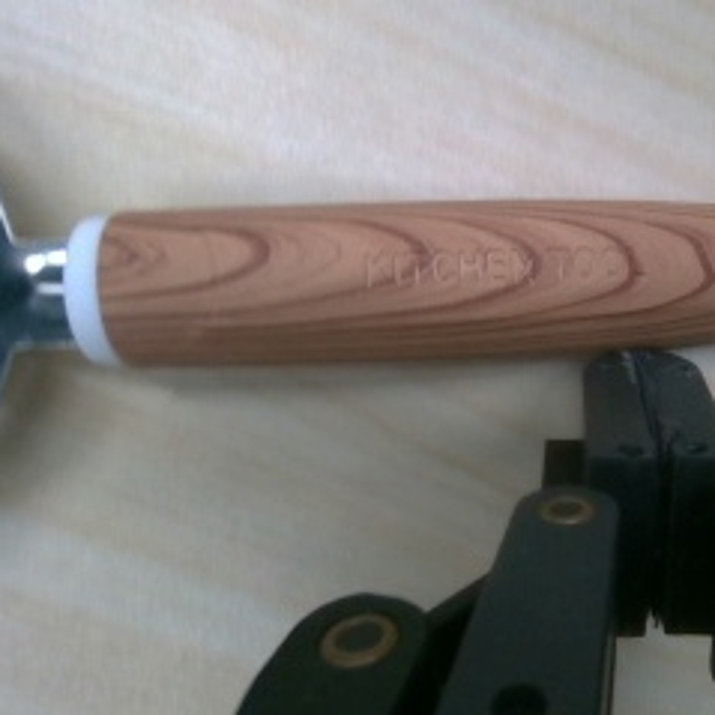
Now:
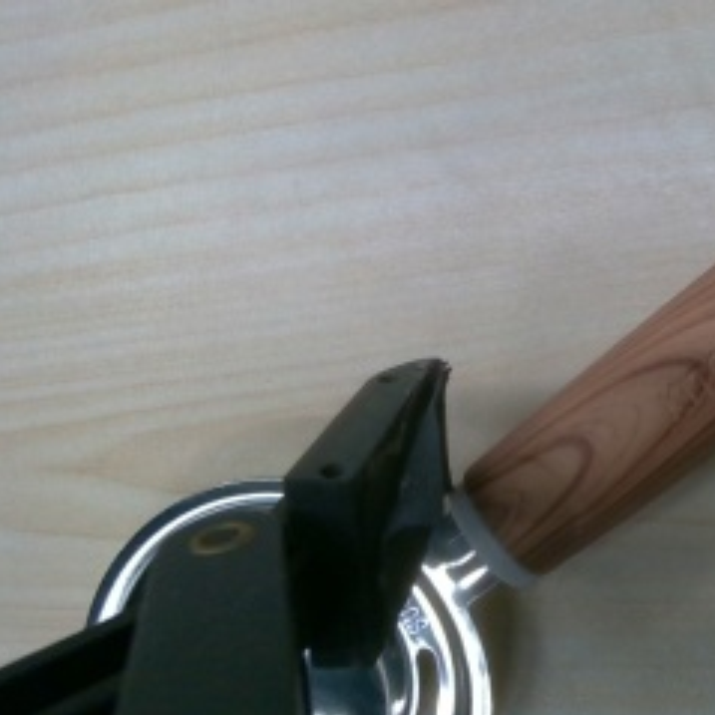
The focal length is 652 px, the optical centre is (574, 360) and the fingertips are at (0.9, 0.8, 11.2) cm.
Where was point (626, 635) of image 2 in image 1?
[218, 498]
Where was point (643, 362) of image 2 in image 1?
[377, 220]
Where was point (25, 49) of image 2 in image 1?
out of view
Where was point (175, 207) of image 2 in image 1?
out of view
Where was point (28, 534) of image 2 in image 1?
out of view
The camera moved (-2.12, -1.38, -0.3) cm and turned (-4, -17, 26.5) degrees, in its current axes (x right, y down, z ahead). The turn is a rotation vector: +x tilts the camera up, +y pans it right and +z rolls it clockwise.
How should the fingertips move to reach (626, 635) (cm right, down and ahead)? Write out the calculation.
Match in image 1: (218, 498)
Lens distortion: small
With the camera's turn undone = (218, 498) rotated by (4, 17, -26.5) degrees = (513, 529)
Shift in x = 513 - 626 = -113 px
Pixels from centre = 513 - 574 = -61 px
Depth = (focal length * move right - pixels from centre * move ahead) / shift = (652 * (-2.12) - (-61) * (-0.3)) / (-113) = (-1382.24 - 18.3) / (-113) = -1400.54 / (-113) = 12.4 cm
Right of the camera = (x - centre x) * depth / focal length = (626 - 574) * 12.4 / 652 = 1.0 cm
Down from the camera = (y - centre y) * depth / focal length = (635 - 360) * 12.4 / 652 = 5.2 cm
From the fingertips = (right, down, depth) - fingertips = (1.0, 5.2, 12.4) - (0.9, 0.8, 11.2) = (0.1, 4.4, 1.2) cm
Between the fingers? no
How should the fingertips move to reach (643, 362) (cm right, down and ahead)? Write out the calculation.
Match in image 1: (377, 220)
Lens distortion: small
With the camera's turn undone = (377, 220) rotated by (4, 17, -26.5) degrees = (519, 238)
Shift in x = 519 - 643 = -124 px
Pixels from centre = 519 - 574 = -55 px
Depth = (focal length * move right - pixels from centre * move ahead) / shift = (652 * (-2.12) - (-55) * (-0.3)) / (-124) = (-1382.24 - 16.5) / (-124) = -1398.74 / (-124) = 11.3 cm
Right of the camera = (x - centre x) * depth / focal length = (643 - 574) * 11.3 / 652 = 1.2 cm
Down from the camera = (y - centre y) * depth / focal length = (362 - 360) * 11.3 / 652 = 0.0 cm
From the fingertips = (right, down, depth) - fingertips = (1.2, 0.0, 11.3) - (0.9, 0.8, 11.2) = (0.3, -0.8, 0.1) cm
Between the fingers? yes
